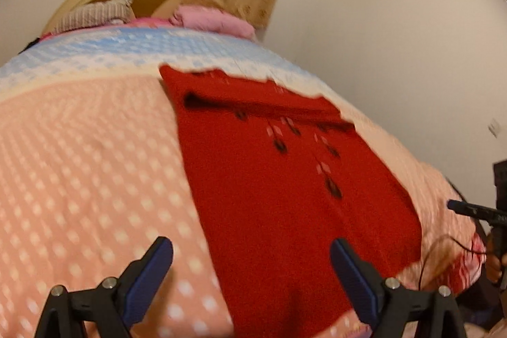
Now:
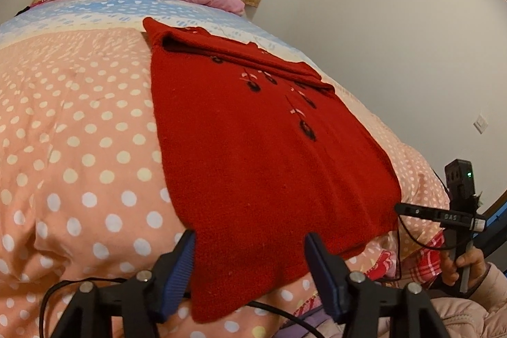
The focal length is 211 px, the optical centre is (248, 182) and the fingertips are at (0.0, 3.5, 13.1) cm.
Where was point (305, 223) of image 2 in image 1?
[334, 286]
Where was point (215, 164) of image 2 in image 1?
[254, 247]
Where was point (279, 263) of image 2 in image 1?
[311, 320]
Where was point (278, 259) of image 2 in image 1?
[310, 317]
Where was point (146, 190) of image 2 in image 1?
[198, 278]
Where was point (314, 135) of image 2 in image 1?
[340, 193]
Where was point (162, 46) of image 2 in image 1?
[184, 106]
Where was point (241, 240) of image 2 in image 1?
[279, 308]
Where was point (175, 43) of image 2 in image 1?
[197, 101]
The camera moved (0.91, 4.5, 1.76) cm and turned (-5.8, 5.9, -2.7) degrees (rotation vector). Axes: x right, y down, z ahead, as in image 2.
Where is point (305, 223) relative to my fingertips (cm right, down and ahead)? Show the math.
In image 1: (334, 286)
Lens distortion: too large to triangulate
Depth by eye ≈ 14.7 cm
Right of the camera ≈ 4.1 cm
Down from the camera ≈ 3.0 cm
Offset = (right, down, depth) − fingertips = (4.1, 3.0, 14.7) − (0.0, 3.5, 13.1) = (4.1, -0.5, 1.6) cm
Is that point where the fingertips would close? no
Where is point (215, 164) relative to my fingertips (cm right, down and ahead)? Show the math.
In image 1: (254, 247)
Lens distortion: small
With the camera's turn undone = (254, 247) rotated by (5.8, -5.9, 2.7) degrees = (230, 224)
Parallax in y = 224 − 164 = 60 px
Pixels from centre = 224 − 182 = 42 px
Depth = (focal length × move down − pixels from centre × move ahead) / parallax = (211 × 4.5 − 42 × 1.76) / 60 = (949.5 − 73.92) / 60 = 875.58 / 60 = 14.6 cm
Right of the camera = (x − centre x) × depth / focal length = (215 − 248) × 14.6 / 211 = -2.3 cm
Down from the camera = (y − centre y) × depth / focal length = (164 − 182) × 14.6 / 211 = -1.2 cm
Offset = (right, down, depth) − fingertips = (-2.3, -1.2, 14.6) − (0.0, 3.5, 13.1) = (-2.3, -4.7, 1.5) cm
Is that point where the fingertips would close? no
